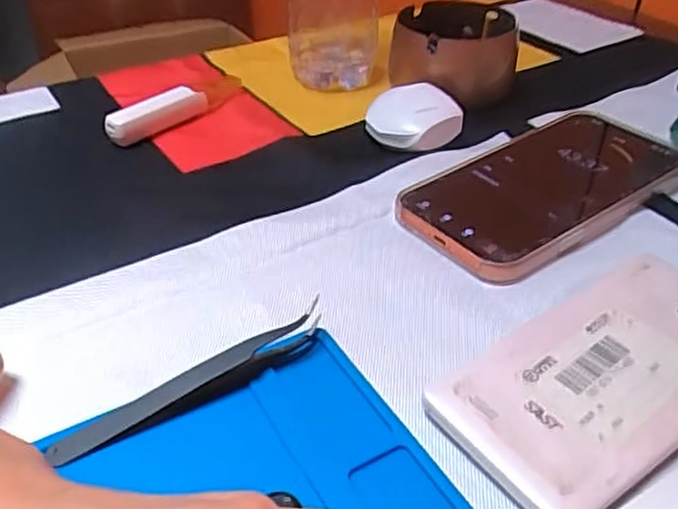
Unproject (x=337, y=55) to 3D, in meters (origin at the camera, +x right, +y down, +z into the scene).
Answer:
(-0.002, -0.149, 0.495)

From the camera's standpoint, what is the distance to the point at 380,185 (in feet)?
1.26

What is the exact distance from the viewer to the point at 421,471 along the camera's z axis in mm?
230

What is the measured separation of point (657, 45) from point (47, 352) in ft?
1.73

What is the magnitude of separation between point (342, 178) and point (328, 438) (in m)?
0.18

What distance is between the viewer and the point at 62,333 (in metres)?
0.31

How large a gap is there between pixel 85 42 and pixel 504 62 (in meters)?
0.83

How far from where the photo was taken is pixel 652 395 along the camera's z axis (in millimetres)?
247

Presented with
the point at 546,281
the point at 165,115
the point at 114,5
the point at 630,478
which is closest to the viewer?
the point at 630,478

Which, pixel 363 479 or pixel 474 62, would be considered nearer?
pixel 363 479

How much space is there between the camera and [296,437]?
0.799ft

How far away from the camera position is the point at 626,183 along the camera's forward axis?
354 mm

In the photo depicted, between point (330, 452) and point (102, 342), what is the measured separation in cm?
14.2

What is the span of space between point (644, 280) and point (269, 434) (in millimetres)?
178

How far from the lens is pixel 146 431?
243mm

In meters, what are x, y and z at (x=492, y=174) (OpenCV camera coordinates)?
(0.086, -0.045, 0.371)

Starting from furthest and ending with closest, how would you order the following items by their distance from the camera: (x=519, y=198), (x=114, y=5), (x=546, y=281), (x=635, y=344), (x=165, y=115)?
(x=114, y=5), (x=165, y=115), (x=519, y=198), (x=546, y=281), (x=635, y=344)

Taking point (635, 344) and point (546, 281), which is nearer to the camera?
point (635, 344)

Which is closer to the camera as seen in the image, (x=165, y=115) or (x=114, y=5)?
(x=165, y=115)

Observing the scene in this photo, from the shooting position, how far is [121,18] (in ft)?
4.23

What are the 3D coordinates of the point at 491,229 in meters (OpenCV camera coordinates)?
(0.077, -0.012, 0.334)

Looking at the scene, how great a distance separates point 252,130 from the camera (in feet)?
1.44

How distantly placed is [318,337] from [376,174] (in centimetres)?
13.7
